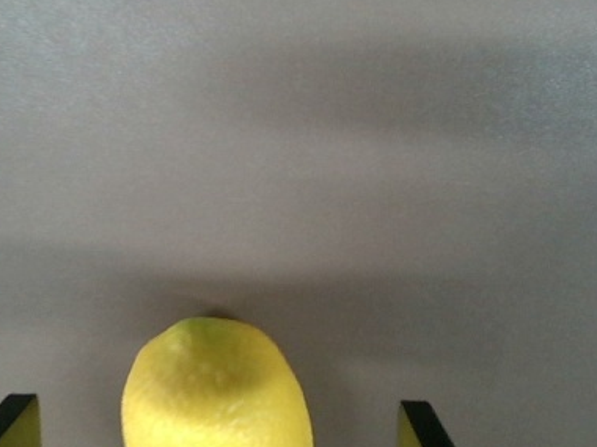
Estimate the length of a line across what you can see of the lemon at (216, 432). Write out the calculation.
Real size ≈ 6.3 cm
Edges: (121, 432), (311, 432)
Size in the image = 311 − 121 = 190 px
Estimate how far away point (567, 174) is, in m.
0.225
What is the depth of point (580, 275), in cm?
23.3
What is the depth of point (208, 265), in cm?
23.5
